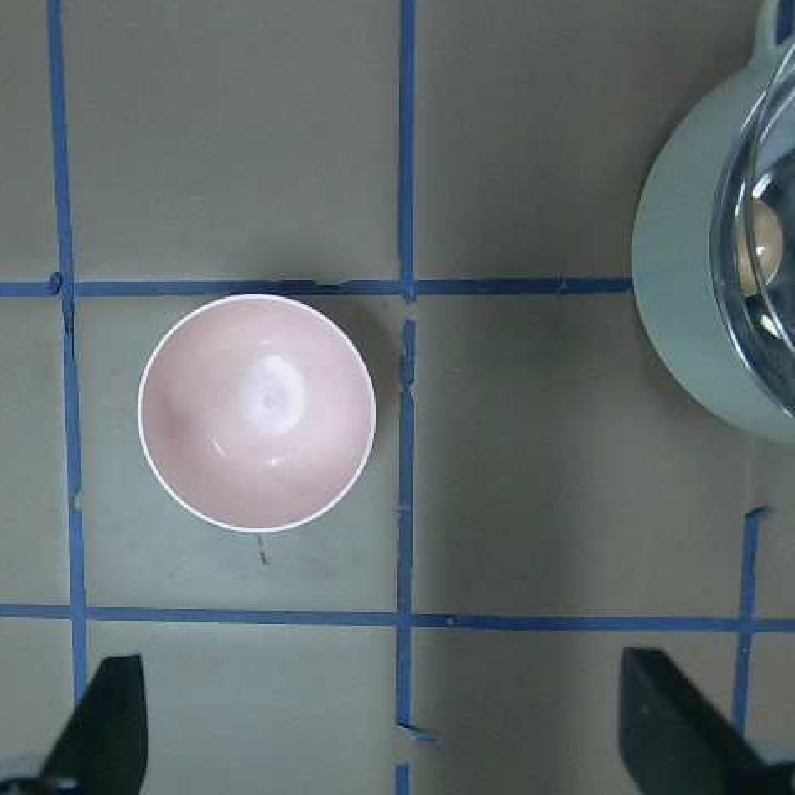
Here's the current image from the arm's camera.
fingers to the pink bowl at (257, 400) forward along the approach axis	383 millimeters
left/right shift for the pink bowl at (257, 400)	Left: 54 millimeters
